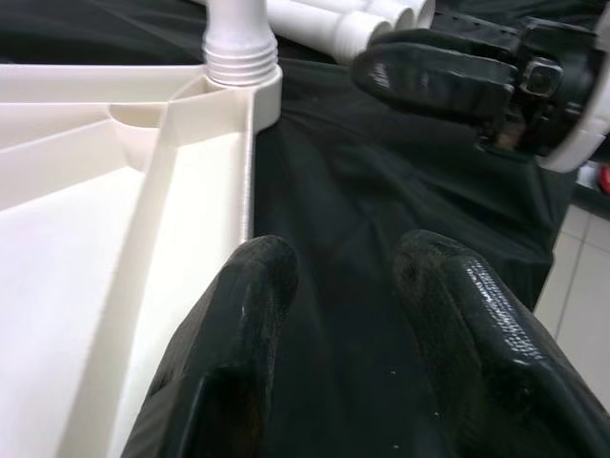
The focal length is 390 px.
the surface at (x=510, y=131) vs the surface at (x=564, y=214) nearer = The surface at (x=510, y=131)
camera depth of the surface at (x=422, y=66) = 6.1 inches
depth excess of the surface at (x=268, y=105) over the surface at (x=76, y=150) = 1.9 inches
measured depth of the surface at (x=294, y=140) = 10.0 inches
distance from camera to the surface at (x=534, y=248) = 8.3 inches
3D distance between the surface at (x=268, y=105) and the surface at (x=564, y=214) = 7.6 inches
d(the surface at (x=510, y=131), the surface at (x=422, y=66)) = 1.8 inches
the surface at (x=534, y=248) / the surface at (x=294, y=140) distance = 6.1 inches
